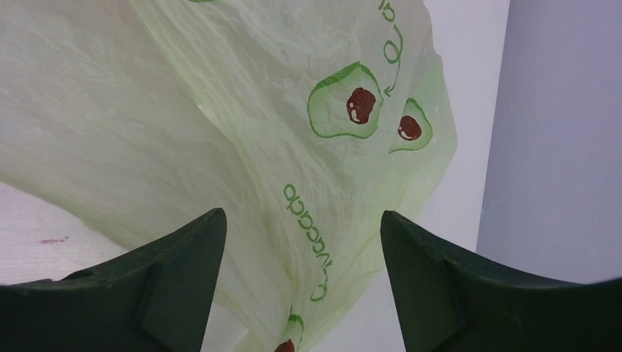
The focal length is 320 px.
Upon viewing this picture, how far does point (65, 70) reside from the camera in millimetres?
209

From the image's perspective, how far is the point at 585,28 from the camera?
1.426 ft

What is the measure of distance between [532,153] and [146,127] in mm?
515

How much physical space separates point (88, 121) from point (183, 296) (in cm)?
18.0

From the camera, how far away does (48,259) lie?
8.45 inches

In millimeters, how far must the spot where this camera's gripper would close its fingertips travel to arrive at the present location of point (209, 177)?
125

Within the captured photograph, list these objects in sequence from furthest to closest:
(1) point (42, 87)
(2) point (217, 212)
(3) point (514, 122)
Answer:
(3) point (514, 122) → (1) point (42, 87) → (2) point (217, 212)

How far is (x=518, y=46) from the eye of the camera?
0.501m

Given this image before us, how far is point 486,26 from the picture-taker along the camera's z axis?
0.455 meters

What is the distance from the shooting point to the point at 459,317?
7.3 centimetres

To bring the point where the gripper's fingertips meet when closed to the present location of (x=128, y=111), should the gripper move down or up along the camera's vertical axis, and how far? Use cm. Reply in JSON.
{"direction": "up", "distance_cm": 6.5}

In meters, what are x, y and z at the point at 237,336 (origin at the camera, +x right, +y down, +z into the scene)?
(-0.066, 0.150, 0.294)

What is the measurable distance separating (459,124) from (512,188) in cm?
15.0

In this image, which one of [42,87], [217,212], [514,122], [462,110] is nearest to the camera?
[217,212]

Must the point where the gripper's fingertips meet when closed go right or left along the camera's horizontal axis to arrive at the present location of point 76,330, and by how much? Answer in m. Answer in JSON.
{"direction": "left", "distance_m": 0.036}

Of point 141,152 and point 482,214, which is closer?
point 141,152

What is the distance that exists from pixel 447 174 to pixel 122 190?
15.18 inches

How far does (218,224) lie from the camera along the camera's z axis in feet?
0.441

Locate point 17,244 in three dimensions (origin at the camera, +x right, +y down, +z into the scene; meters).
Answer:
(-0.191, 0.045, 0.206)

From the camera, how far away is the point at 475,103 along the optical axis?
0.457m

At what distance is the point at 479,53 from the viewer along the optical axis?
45.1cm

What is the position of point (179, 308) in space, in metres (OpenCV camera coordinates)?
(-0.038, 0.039, 0.093)

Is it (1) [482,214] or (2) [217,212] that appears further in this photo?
(1) [482,214]

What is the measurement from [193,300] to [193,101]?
174 mm

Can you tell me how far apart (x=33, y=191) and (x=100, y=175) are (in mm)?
39

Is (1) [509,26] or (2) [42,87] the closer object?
(2) [42,87]

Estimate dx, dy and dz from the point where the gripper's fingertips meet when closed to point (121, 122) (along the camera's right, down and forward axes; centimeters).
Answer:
(-13.0, -5.6, 7.5)
